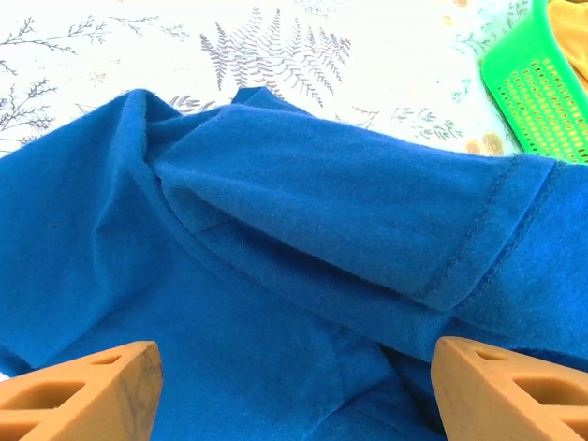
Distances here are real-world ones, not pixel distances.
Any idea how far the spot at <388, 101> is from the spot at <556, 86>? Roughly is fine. 7 in
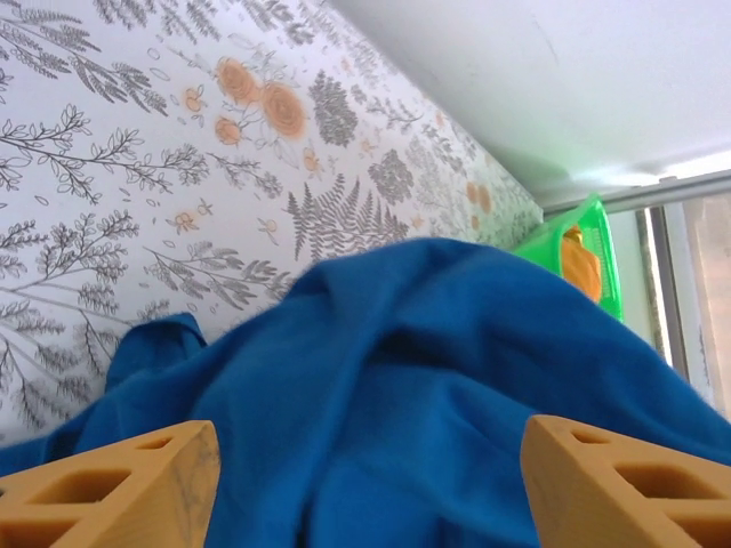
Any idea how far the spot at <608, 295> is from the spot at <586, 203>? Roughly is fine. 9 in
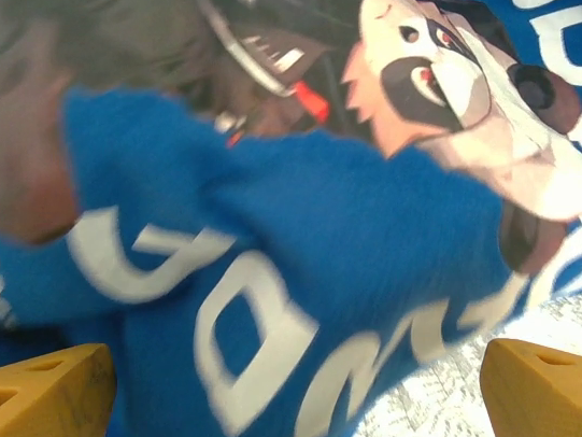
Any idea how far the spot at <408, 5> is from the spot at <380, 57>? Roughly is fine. 1 in
